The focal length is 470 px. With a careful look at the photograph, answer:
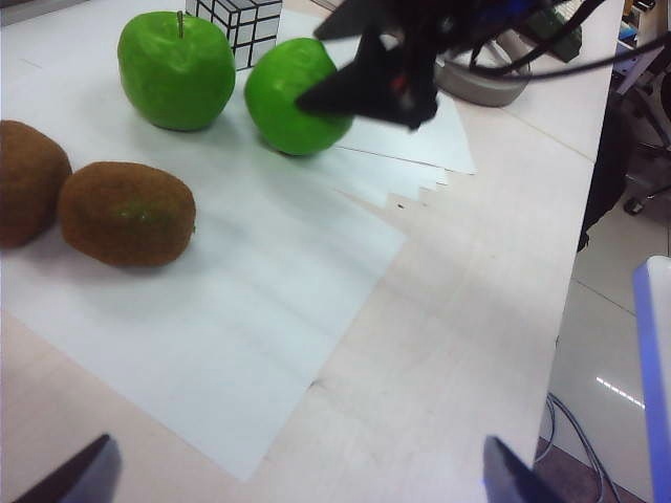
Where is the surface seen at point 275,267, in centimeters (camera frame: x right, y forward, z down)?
(-4.6, 31.4, 1.0)

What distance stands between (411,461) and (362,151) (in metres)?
0.25

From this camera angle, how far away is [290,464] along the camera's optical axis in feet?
0.80

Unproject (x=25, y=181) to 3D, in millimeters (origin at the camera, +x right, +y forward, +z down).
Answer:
(-168, 251, -37)

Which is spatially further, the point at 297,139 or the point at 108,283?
the point at 297,139

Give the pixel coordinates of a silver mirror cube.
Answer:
(242, 23)

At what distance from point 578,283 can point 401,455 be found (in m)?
1.46

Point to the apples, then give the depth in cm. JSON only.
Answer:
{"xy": [294, 105], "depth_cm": 32.6}

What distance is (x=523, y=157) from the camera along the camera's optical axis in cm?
48.9

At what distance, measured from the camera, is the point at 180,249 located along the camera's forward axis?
0.28 meters

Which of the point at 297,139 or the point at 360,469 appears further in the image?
the point at 297,139

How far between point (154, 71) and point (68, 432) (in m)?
0.22

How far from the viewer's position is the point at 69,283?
0.873 ft

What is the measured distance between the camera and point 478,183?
1.440 ft

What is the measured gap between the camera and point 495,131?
50.2 centimetres

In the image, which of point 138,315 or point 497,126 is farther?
point 497,126

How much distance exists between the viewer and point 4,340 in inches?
9.40

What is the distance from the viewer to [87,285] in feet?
0.88

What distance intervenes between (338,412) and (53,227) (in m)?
0.20
